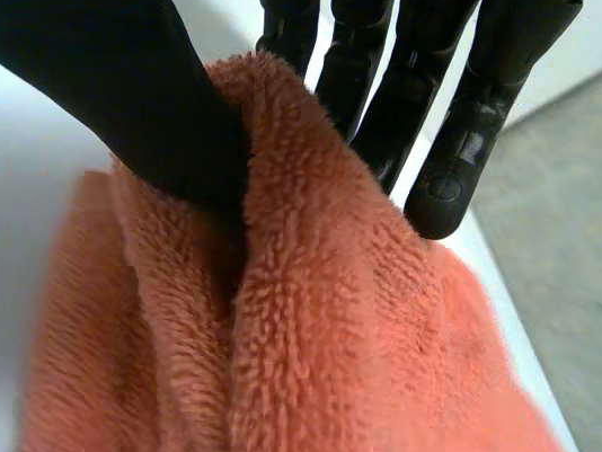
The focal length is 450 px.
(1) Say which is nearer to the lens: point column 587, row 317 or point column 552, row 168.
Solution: Point column 587, row 317
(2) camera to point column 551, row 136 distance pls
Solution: 74.7cm
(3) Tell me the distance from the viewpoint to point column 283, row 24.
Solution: 14.1cm
